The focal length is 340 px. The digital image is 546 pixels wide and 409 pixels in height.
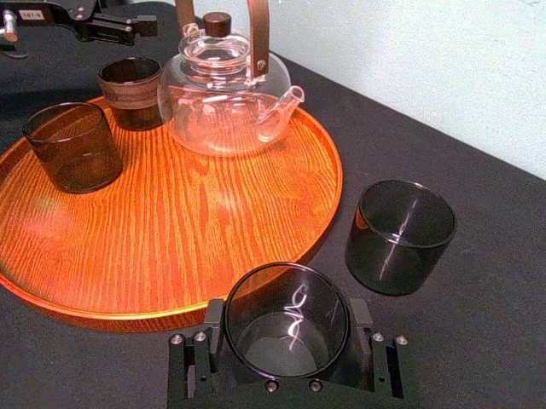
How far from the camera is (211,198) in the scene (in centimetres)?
31.6

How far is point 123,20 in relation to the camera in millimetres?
329

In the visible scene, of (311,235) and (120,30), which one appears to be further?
(120,30)

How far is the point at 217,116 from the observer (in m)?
0.32

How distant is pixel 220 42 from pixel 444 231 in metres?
0.26

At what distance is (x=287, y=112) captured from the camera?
315 millimetres

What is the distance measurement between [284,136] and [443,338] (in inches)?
10.20

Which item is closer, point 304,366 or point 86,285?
point 304,366

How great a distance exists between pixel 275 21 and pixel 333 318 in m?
0.52

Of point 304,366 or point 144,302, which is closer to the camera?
point 304,366

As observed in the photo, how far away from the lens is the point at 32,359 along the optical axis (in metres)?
0.21

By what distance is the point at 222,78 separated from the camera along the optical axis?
0.31 meters

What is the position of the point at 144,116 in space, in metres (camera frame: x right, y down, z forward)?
(-0.148, -0.106, 0.379)

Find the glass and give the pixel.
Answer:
(286, 317)

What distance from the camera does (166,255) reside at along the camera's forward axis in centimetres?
27.0

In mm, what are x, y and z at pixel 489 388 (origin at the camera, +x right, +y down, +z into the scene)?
(132, 111, 205)

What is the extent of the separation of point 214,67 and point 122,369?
0.26 meters

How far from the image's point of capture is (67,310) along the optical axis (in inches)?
8.45
